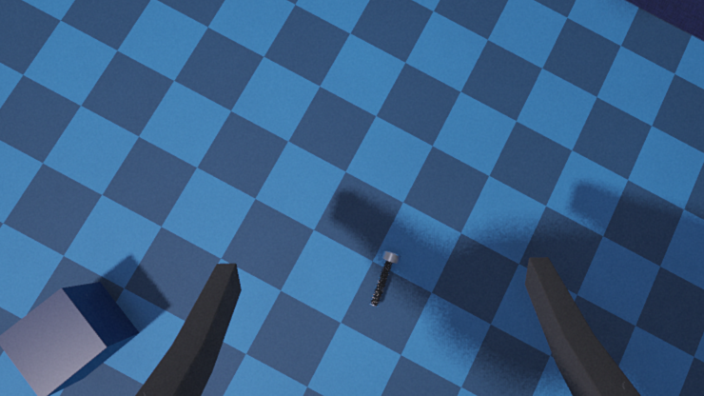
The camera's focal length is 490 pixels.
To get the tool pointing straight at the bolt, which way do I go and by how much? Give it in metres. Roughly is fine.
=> 0.00 meters right, then 0.03 meters down.
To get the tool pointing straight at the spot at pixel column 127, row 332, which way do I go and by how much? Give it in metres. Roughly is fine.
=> 0.10 meters left, then 0.05 meters down.
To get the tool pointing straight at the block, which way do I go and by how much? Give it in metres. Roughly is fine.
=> 0.11 meters left, then 0.03 meters down.
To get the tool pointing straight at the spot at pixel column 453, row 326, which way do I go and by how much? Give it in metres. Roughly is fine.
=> 0.03 meters right, then 0.06 meters down.
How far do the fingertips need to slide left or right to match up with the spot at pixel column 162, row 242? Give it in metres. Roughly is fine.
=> 0.09 meters left.
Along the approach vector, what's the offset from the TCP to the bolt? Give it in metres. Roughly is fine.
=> 0.04 meters.
